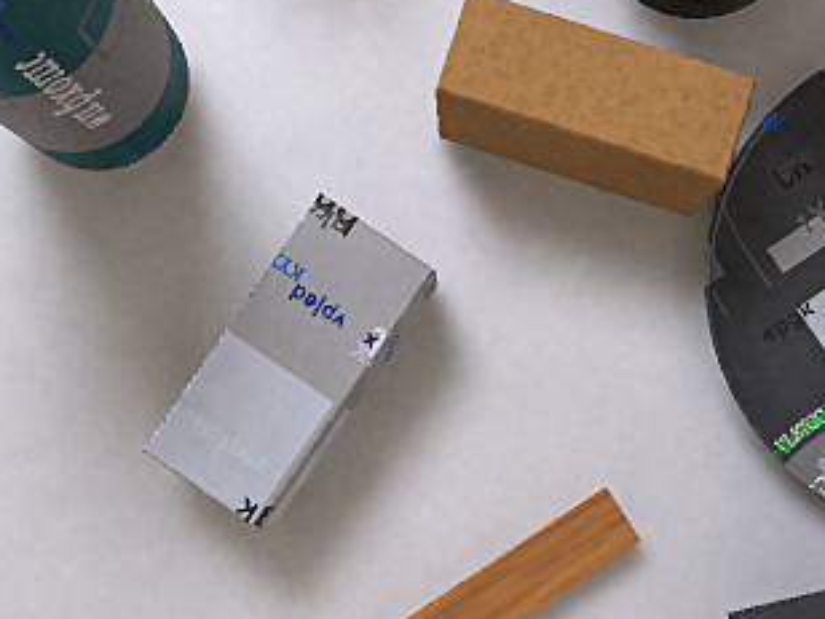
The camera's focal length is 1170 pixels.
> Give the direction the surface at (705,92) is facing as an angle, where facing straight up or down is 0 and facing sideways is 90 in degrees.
About 0°.
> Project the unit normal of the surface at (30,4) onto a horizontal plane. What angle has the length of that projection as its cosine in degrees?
About 0°.
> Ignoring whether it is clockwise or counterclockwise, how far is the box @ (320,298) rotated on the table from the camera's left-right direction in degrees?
About 56°.
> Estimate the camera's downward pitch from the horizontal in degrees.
About 83°.
